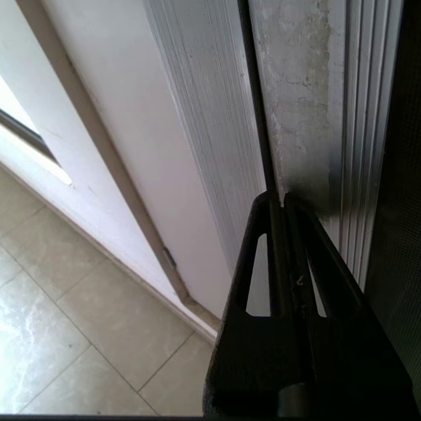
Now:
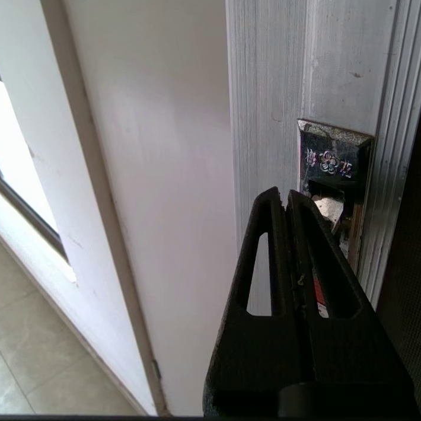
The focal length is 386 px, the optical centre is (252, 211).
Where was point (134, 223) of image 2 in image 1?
[100, 85]
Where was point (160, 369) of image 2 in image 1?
[173, 256]
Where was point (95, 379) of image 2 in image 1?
[117, 279]
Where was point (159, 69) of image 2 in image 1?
out of view
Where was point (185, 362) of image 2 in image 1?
[193, 241]
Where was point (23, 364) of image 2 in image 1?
[46, 275]
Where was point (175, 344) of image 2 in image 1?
[179, 224]
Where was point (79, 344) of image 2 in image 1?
[96, 250]
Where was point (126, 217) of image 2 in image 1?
[89, 80]
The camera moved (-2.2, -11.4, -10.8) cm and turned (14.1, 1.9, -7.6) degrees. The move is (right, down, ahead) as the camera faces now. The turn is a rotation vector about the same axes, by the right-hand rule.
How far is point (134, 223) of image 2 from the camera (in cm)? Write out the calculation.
In image 1: (100, 85)
Lens distortion: small
With the camera's turn undone = (100, 85) rotated by (-14.1, -1.9, 7.6) degrees = (105, 164)
Shift in y = 164 - 223 = -59 px
Pixels from centre = 164 - 211 = -47 px
Depth = (focal length * move down - pixels from centre * move ahead) / shift = (386 * (-11.4) - (-47) * (-10.8)) / (-59) = (-4400.4 - 507.6) / (-59) = -4908 / (-59) = 83.2 cm
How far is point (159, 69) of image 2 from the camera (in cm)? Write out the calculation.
In image 1: out of view, so can't triangulate
Estimated depth ~ 51.0 cm
